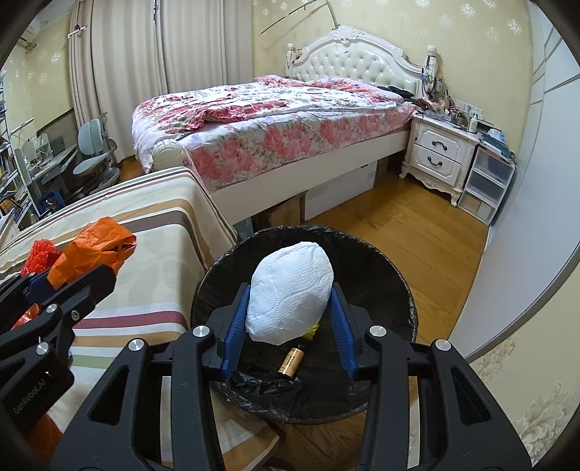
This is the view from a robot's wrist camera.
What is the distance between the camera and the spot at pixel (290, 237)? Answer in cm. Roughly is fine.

Approximately 34 centimetres.

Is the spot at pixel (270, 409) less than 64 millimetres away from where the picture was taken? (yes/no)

No.

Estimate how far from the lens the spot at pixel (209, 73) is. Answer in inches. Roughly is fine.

Approximately 86 inches.

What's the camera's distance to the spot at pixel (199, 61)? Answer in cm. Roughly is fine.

Approximately 198 centimetres.

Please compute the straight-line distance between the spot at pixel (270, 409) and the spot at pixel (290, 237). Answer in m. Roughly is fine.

Approximately 0.24 metres.

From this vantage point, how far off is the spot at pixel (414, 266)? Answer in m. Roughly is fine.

Approximately 0.96 metres.

